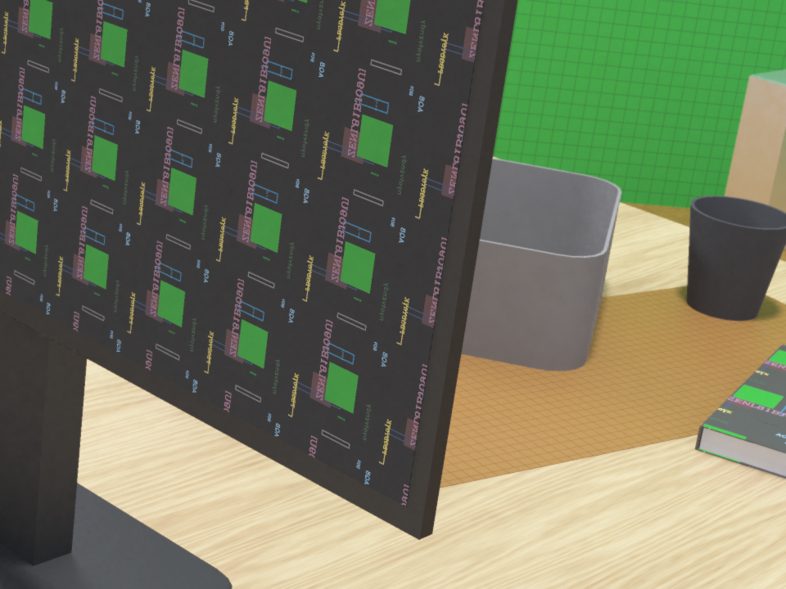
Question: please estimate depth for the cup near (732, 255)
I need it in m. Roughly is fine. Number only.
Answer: 1.41

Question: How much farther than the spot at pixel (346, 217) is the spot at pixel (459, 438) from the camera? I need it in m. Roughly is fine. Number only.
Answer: 0.45

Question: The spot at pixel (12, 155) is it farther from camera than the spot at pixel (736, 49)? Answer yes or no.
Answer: No.

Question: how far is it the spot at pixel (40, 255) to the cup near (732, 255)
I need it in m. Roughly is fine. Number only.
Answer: 0.73

